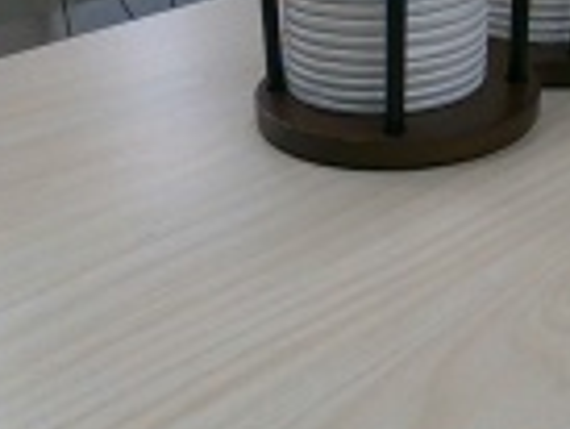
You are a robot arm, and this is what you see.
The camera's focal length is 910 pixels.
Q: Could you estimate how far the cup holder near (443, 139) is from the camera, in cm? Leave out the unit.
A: 30.8
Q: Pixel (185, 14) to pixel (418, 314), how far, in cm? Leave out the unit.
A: 31.4
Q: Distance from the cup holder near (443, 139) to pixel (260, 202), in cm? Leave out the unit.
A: 6.5
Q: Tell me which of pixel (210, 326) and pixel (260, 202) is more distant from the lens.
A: pixel (260, 202)
